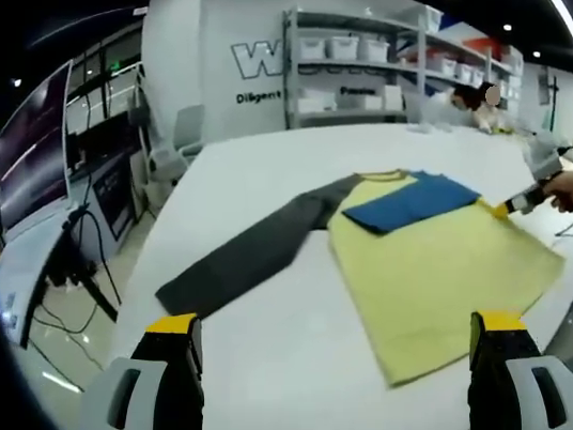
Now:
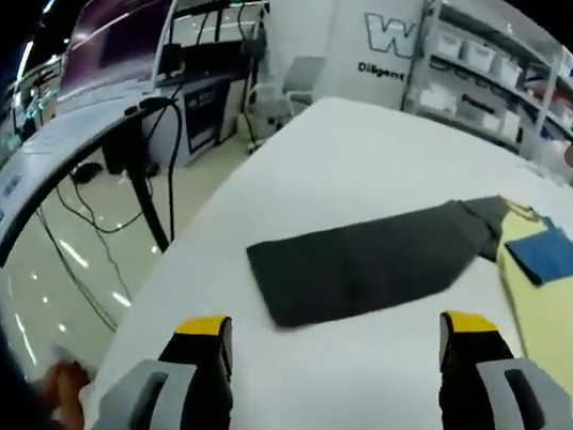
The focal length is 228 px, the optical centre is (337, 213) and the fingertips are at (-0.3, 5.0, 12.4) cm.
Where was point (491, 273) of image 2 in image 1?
[323, 240]
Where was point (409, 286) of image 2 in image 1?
[262, 272]
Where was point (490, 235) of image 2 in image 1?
[323, 210]
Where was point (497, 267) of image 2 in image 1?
[328, 234]
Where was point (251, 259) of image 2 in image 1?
[160, 299]
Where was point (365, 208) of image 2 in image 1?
[236, 228]
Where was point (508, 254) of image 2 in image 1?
[345, 219]
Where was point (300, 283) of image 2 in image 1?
[193, 298]
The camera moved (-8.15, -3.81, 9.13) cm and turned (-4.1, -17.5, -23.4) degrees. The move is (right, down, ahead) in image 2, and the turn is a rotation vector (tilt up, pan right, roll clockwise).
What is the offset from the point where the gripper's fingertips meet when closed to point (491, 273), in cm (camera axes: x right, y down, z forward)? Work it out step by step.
Match in image 1: (323, 240)
Lens distortion: too large to triangulate
Depth by eye ≈ 22.1 cm
Right of the camera ≈ 18.4 cm
Down from the camera ≈ 7.2 cm
From the fingertips = (right, down, depth) − fingertips = (18.4, 7.2, 22.1) − (-0.3, 5.0, 12.4) = (18.7, 2.2, 9.7) cm
Between the fingers? no
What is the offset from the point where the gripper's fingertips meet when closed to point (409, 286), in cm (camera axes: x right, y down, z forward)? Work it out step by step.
Match in image 1: (262, 272)
Lens distortion: too large to triangulate
Depth by eye ≈ 19.4 cm
Right of the camera ≈ 6.6 cm
Down from the camera ≈ 6.7 cm
From the fingertips = (right, down, depth) − fingertips = (6.6, 6.7, 19.4) − (-0.3, 5.0, 12.4) = (6.9, 1.7, 7.0) cm
Between the fingers? no
